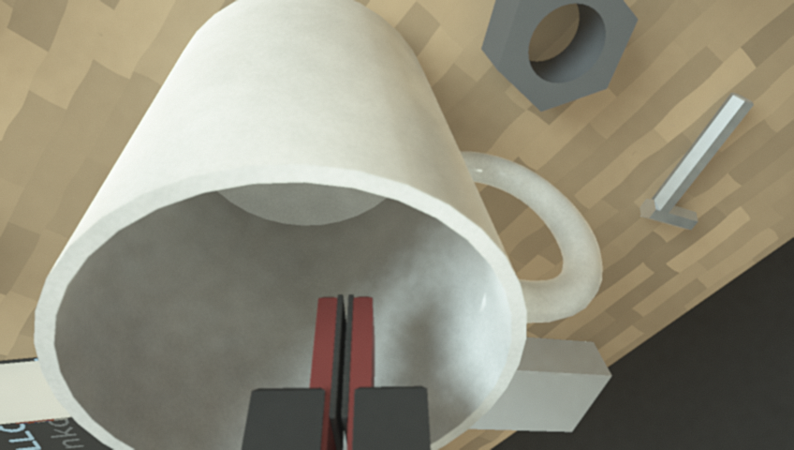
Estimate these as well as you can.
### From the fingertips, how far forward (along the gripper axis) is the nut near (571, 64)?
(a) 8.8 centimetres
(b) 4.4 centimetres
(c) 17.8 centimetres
a

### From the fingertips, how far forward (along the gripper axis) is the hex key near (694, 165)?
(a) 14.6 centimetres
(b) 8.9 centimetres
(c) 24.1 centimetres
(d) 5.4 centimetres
b

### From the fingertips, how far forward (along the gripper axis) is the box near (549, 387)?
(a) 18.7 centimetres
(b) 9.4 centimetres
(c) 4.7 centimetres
c

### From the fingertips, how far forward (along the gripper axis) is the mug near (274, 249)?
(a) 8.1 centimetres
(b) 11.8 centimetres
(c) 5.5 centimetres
c

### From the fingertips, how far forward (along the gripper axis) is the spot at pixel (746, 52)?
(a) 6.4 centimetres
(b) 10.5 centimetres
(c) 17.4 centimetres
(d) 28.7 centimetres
b

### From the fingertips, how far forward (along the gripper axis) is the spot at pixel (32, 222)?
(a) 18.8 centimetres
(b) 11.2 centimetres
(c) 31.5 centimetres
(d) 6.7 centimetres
d

